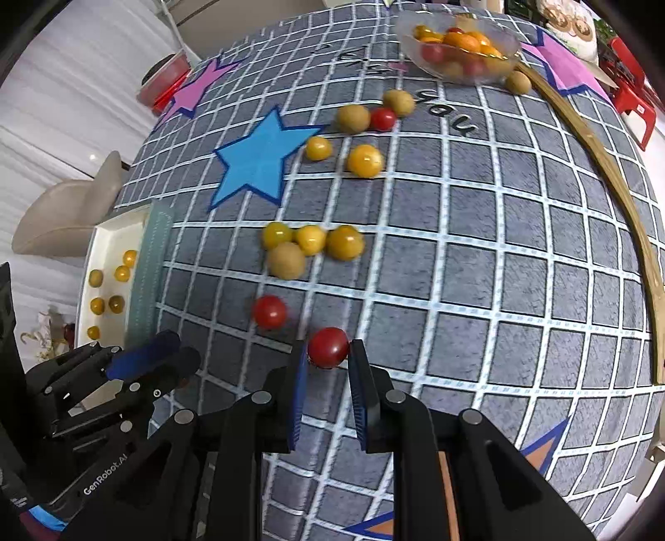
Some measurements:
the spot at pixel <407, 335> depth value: 14.2 cm
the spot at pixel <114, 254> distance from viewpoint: 28.1 cm
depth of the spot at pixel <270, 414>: 7.6 cm
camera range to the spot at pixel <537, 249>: 12.1 cm
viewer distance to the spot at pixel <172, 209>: 23.4 cm
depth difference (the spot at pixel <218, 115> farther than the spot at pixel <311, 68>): 3.6 cm
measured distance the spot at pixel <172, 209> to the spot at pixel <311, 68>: 23.1 cm
